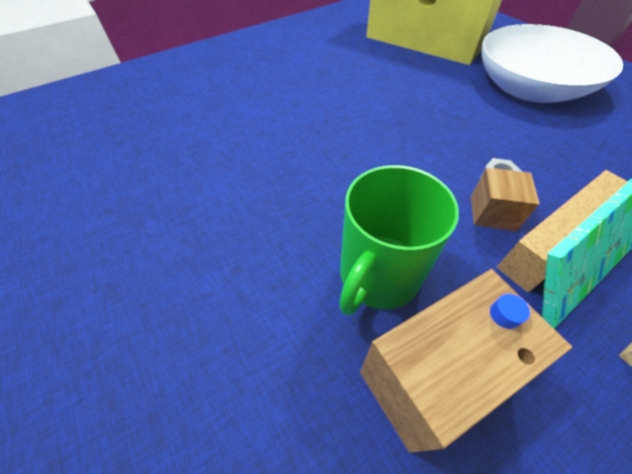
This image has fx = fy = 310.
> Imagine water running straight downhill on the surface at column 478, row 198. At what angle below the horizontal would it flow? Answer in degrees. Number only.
90
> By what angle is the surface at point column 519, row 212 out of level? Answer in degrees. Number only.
90
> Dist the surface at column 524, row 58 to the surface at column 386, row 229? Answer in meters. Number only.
0.433
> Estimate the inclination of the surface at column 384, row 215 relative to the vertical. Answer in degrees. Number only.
0
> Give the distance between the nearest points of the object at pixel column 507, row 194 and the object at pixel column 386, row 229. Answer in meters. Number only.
0.076
